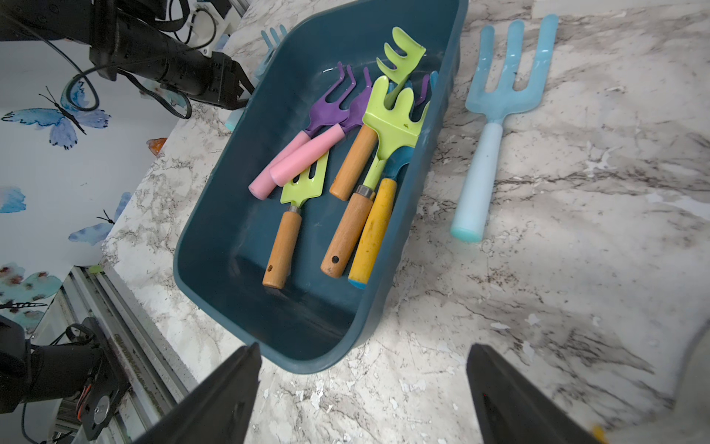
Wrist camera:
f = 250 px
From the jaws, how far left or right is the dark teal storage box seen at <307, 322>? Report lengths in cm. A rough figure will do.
Left: 5 centimetres
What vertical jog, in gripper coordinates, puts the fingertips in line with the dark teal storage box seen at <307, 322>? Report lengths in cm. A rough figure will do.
Down: 10 centimetres
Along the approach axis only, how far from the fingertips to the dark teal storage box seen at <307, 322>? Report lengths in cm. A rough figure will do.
11 centimetres
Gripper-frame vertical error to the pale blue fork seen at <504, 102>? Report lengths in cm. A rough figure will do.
Up: 8 centimetres
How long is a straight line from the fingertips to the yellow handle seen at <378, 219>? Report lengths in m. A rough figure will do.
0.14 metres
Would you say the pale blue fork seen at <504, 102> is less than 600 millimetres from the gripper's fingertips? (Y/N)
Y
